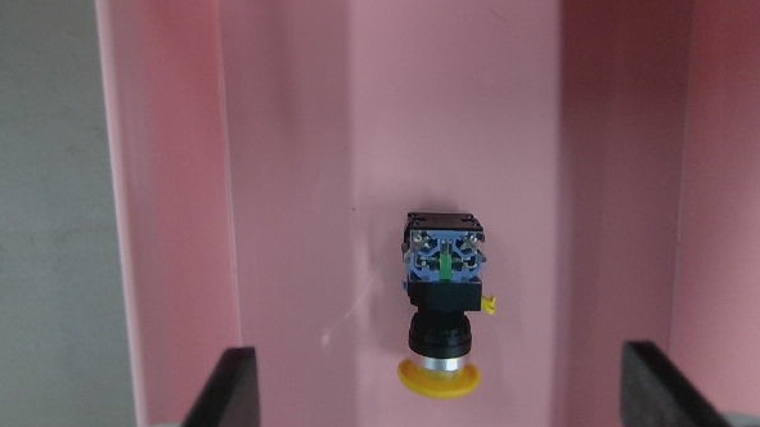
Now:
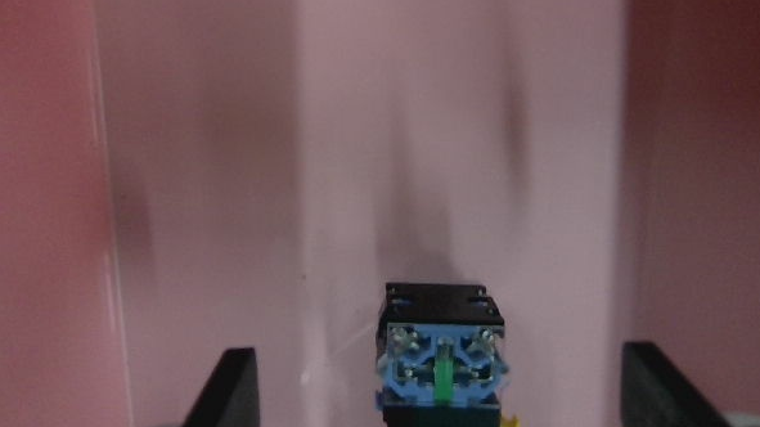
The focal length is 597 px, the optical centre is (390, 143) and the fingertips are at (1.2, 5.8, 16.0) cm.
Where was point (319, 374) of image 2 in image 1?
[364, 275]
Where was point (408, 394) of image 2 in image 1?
[423, 275]
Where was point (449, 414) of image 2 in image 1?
[449, 288]
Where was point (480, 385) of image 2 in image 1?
[468, 269]
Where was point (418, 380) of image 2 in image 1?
[429, 266]
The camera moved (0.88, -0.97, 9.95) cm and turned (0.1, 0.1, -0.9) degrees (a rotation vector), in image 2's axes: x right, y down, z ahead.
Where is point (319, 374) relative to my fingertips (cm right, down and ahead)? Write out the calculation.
In image 1: (364, 275)
Lens distortion: small
Corrected for the turn = (364, 275) rotated by (-0.1, -0.1, 0.9) degrees = (361, 276)
Disparity in y = 276 - 374 = -98 px
Pixels from centre = 276 - 143 = 133 px
Depth = (focal length * move down - pixels from centre * move ahead) / disparity = (597 * (-0.97) - 133 * 9.95) / (-98) = (-579.09 - 1323.35) / (-98) = -1902.44 / (-98) = 19.4 cm
Right of the camera = (x - centre x) * depth / focal length = (319 - 390) * 19.4 / 597 = -2.3 cm
Down from the camera = (y - centre y) * depth / focal length = (374 - 143) * 19.4 / 597 = 7.5 cm
Offset = (right, down, depth) - fingertips = (-2.3, 7.5, 19.4) - (1.2, 5.8, 16.0) = (-3.5, 1.7, 3.4) cm
Between the fingers? no
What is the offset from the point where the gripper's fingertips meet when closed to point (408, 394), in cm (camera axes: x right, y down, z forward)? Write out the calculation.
In image 1: (423, 275)
Lens distortion: small
Corrected for the turn = (423, 275) rotated by (-0.1, -0.1, 0.9) degrees = (420, 277)
Disparity in y = 277 - 394 = -117 px
Pixels from centre = 277 - 143 = 134 px
Depth = (focal length * move down - pixels from centre * move ahead) / disparity = (597 * (-0.97) - 134 * 9.95) / (-117) = (-579.09 - 1333.3) / (-117) = -1912.39 / (-117) = 16.3 cm
Right of the camera = (x - centre x) * depth / focal length = (408 - 390) * 16.3 / 597 = 0.5 cm
Down from the camera = (y - centre y) * depth / focal length = (394 - 143) * 16.3 / 597 = 6.9 cm
Offset = (right, down, depth) - fingertips = (0.5, 6.9, 16.3) - (1.2, 5.8, 16.0) = (-0.7, 1.1, 0.3) cm
Between the fingers? maybe
